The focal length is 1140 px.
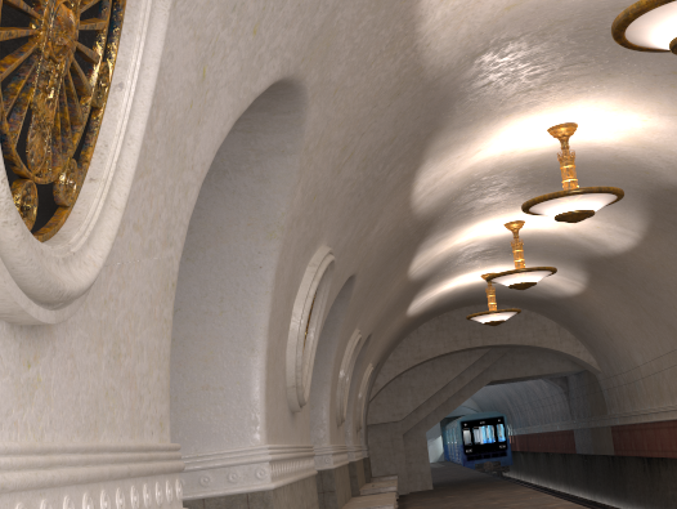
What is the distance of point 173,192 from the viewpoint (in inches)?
152

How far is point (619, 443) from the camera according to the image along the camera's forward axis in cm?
2470

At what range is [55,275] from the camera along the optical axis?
2.42 meters

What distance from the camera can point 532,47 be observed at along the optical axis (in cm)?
848

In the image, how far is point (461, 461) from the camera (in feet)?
161

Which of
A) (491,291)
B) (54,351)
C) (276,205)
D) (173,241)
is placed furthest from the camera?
(491,291)

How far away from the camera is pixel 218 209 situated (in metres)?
6.38

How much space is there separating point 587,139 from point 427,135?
300cm

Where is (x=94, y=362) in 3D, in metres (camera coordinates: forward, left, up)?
(3.03, 0.63, -0.28)

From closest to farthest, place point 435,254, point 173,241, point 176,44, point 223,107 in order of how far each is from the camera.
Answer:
point 176,44
point 173,241
point 223,107
point 435,254

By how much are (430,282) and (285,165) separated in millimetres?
12892

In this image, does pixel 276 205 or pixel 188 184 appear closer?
pixel 188 184

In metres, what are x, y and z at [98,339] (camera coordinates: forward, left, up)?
(3.08, 0.63, -0.23)

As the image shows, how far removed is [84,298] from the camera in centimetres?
271

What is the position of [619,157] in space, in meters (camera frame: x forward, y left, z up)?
(12.26, -3.05, 1.06)

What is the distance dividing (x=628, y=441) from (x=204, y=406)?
732 inches

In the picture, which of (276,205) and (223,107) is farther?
(276,205)

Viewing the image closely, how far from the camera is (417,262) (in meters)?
15.6

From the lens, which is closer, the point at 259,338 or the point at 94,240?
the point at 94,240

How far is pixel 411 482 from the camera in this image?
2713 centimetres

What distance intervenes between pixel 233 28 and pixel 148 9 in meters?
1.12

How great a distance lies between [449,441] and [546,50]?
5131 cm

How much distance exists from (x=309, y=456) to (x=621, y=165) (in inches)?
208
